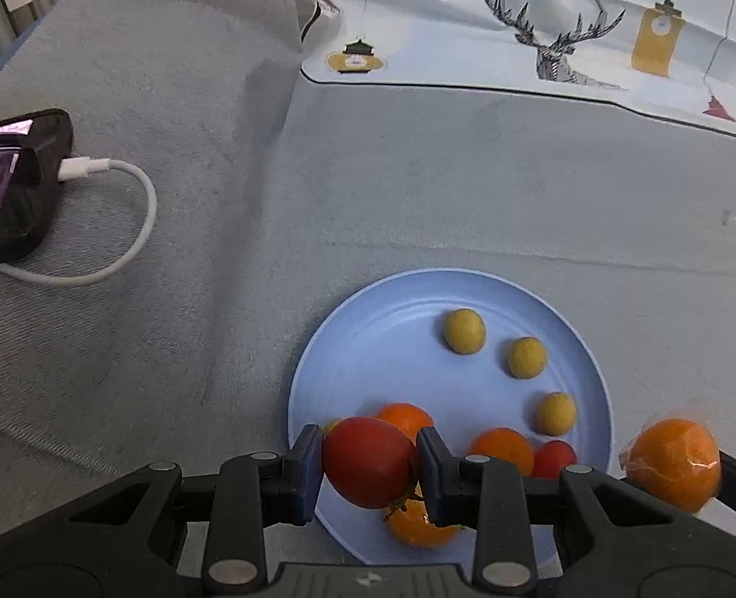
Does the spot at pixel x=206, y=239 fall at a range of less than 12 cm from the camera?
No
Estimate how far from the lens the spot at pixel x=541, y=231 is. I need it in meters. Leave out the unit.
0.360
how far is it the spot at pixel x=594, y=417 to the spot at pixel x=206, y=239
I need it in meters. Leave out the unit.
0.257
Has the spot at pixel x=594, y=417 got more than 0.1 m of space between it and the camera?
Yes
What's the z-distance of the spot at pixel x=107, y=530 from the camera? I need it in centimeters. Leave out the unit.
6.2
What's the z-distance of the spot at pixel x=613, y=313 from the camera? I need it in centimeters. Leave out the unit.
32.6
